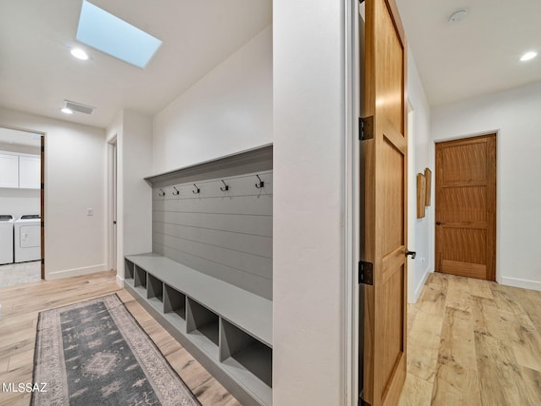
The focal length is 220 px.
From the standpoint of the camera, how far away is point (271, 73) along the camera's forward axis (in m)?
1.86

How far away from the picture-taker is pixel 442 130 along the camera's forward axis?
3.77 m

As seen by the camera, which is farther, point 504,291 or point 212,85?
point 504,291

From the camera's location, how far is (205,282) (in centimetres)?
224

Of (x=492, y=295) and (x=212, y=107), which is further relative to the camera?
(x=492, y=295)

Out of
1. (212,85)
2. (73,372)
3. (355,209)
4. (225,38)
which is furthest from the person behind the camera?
(212,85)

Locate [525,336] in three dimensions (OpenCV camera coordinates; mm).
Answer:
(2288, 1197, 2021)

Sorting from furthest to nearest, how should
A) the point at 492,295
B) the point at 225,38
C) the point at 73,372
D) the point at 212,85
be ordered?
the point at 492,295, the point at 212,85, the point at 225,38, the point at 73,372

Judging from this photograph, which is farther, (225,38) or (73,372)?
(225,38)

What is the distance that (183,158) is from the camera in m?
2.96

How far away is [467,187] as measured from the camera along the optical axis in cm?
367

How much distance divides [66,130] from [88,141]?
1.08 ft

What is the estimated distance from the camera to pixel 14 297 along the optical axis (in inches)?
115

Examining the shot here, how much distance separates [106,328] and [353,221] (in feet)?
8.60

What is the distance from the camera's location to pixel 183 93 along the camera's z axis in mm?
2974

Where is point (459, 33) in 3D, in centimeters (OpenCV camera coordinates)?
(179, -161, 213)

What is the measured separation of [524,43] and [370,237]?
3049 millimetres

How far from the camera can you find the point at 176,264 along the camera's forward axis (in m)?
2.88

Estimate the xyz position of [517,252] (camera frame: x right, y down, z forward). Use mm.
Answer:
(3513, 702, 3198)

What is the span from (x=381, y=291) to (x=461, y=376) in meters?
1.27

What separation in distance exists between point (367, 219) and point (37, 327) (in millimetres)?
3261

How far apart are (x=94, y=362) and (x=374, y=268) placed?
218cm

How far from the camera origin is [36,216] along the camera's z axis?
18.3 ft
